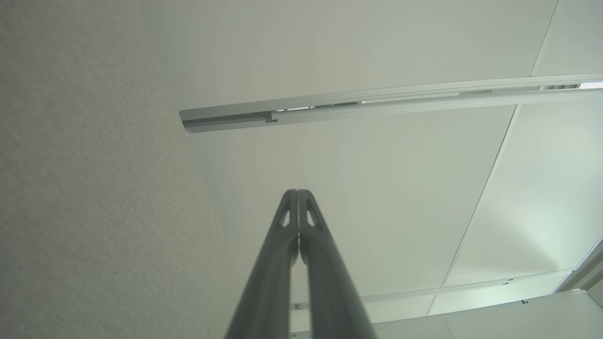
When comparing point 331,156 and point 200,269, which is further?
point 331,156

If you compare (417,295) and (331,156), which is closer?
(331,156)

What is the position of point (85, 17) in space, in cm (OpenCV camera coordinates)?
(-17.6, -12.1, 18.0)

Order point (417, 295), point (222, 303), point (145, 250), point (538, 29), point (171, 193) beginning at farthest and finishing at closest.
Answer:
point (417, 295), point (538, 29), point (222, 303), point (171, 193), point (145, 250)

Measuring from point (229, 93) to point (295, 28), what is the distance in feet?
0.72

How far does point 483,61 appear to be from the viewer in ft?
1.83

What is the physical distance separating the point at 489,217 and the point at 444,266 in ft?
0.96

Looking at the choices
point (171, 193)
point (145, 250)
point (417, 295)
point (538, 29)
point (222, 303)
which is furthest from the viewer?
point (417, 295)

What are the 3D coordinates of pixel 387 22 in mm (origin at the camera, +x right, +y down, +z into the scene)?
(192, -310, 502)

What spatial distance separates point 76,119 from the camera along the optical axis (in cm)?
16.5

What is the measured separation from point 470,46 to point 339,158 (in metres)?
0.42

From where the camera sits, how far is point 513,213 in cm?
79.3

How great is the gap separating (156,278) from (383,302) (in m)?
1.12

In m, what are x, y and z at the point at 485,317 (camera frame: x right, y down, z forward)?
(0.883, 0.730, 1.054)

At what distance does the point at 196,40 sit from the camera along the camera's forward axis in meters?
0.52

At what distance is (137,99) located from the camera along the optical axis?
24.2 centimetres

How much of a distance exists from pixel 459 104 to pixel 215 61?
0.62 metres

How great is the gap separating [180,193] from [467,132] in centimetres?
73.1

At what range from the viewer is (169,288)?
25.8 cm

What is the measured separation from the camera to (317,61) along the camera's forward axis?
54.8cm

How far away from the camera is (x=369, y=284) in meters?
1.00

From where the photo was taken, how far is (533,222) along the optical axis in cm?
82.1

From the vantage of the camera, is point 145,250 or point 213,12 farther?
point 213,12
